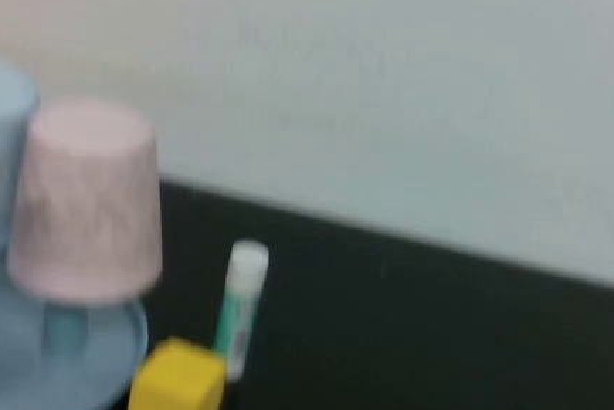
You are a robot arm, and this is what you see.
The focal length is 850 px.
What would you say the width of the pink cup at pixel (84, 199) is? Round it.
6 cm
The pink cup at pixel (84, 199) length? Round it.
9 cm
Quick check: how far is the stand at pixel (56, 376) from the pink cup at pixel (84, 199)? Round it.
9 cm
